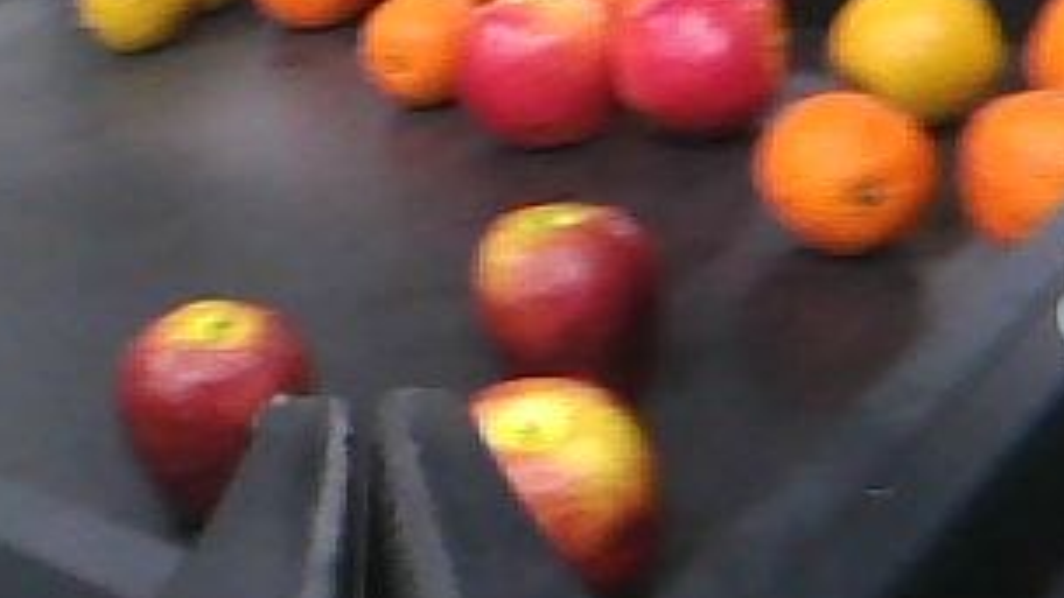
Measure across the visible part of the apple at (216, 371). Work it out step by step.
Real size ≈ 7.4 cm
Opposite edges: (141, 459), (271, 308)
Size in pixels = √((271 − 141)² + (459 − 308)²) = 199 px
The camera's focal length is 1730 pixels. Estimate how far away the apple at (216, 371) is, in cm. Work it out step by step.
Distance = focal length × real size / size in pixels = 1730 × 7.4 / 199 = 64.3 cm
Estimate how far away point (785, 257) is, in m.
0.810
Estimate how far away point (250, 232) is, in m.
0.948
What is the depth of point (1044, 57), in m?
0.857
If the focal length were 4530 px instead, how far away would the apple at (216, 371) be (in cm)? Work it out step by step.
Distance = focal length × real size / size in pixels = 4530 × 7.4 / 199 = 168.5 cm
